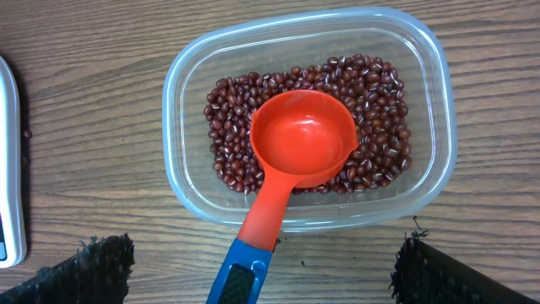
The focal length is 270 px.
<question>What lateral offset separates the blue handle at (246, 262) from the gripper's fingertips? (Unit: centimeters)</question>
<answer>1.0 centimeters left</answer>
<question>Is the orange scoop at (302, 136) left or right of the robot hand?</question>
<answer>right</answer>
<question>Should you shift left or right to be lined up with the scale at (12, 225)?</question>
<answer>left</answer>
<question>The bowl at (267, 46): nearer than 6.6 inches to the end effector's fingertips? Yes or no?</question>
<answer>yes</answer>
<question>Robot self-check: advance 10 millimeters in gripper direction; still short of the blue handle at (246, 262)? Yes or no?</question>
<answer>yes</answer>
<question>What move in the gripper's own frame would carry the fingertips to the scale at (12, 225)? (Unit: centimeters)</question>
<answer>22.7 centimeters left, then 8.8 centimeters down, then 11.8 centimeters forward</answer>
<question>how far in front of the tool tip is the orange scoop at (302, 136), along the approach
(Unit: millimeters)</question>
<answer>99 millimeters</answer>
